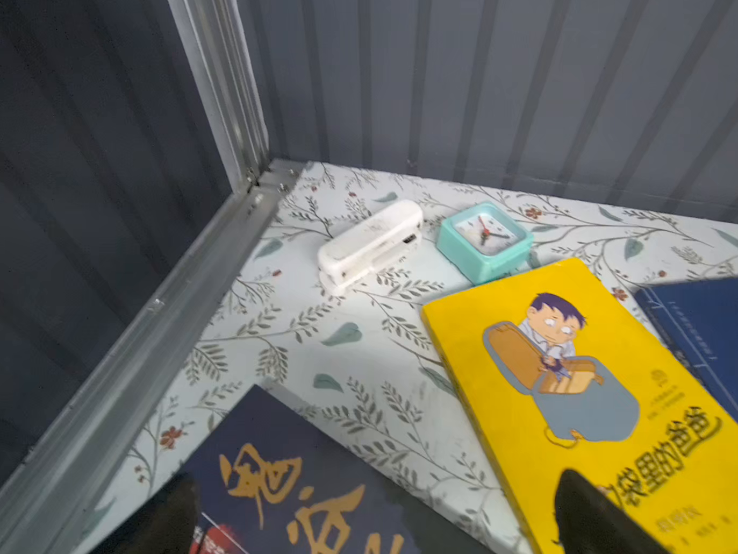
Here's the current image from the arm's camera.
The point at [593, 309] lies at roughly 27.5 centimetres from the camera.
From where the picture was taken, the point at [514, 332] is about 26.6 centimetres away.
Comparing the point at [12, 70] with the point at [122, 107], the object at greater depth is the point at [122, 107].
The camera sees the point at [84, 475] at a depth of 24.3 centimetres.
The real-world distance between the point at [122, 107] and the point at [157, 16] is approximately 8.5 centimetres.
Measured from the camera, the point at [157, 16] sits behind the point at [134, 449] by 8.9 centimetres.
